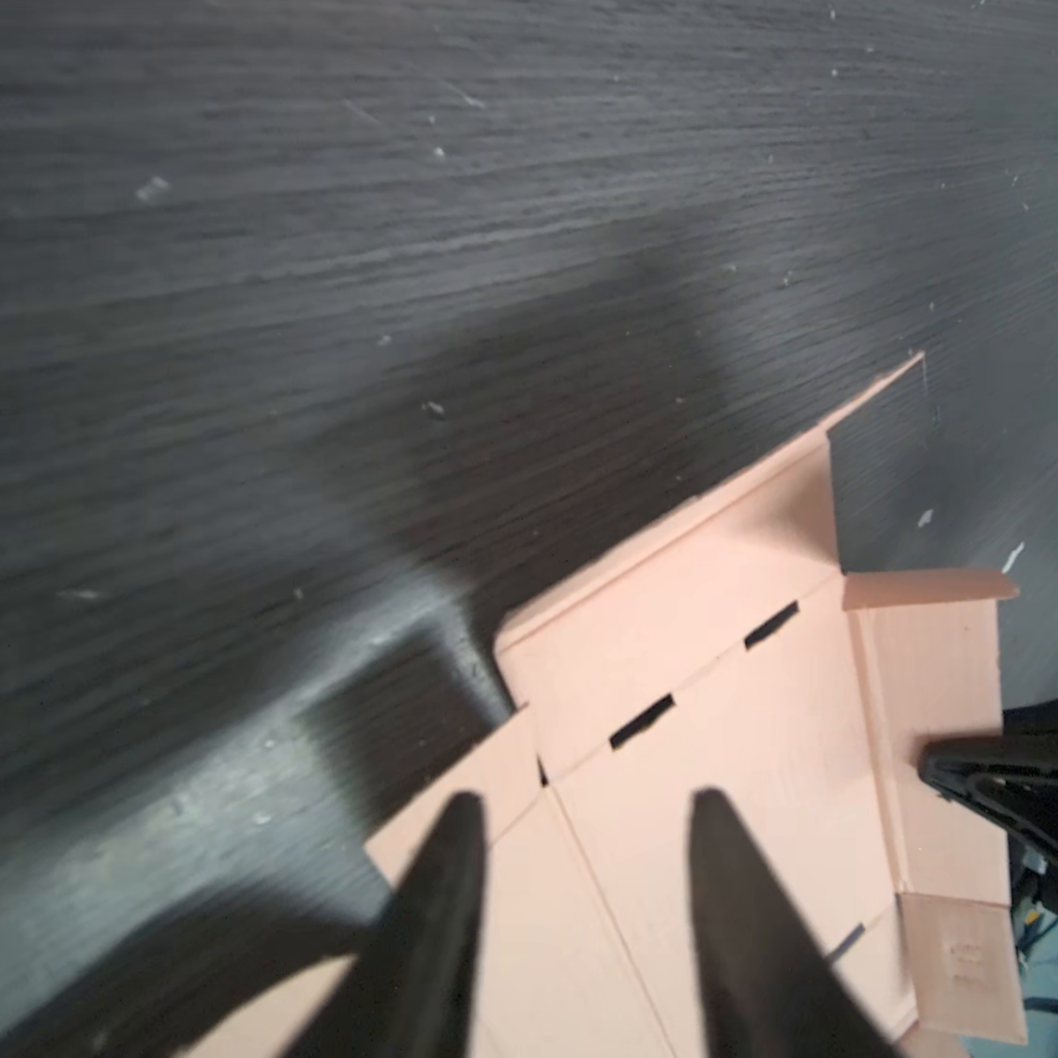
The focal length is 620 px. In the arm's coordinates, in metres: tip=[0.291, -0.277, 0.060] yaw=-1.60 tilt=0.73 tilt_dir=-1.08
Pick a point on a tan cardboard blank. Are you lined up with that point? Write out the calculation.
Tan cardboard blank: pixel (958, 932)
Going straight down, the gripper lands at: (435, 709)
Gap right in the picture ≈ 0.180 m
Gap up in the picture ≈ -0.120 m
Picture right, in the arm's axes = (cos(yaw), sin(yaw)) = (cos(-1.60), sin(-1.60)) = (-0.029, -1.000)
Picture up, in the arm's axes = (-sin(yaw), cos(yaw)) = (1.000, -0.029)
Move = gap right × picture right + gap up × picture up = 0.180 × (-0.029, -1.000) + (-0.120) × (1.000, -0.029) = (-0.125, -0.177) m
New position = tip + move = (0.291, -0.277) + (-0.125, -0.177) = (0.166, -0.454) m
Distance to move = √((-0.125)² + (-0.177)²) = 0.217 m
Lined up (within 0.02 m)? 0.217 ≥ 0.02, so no
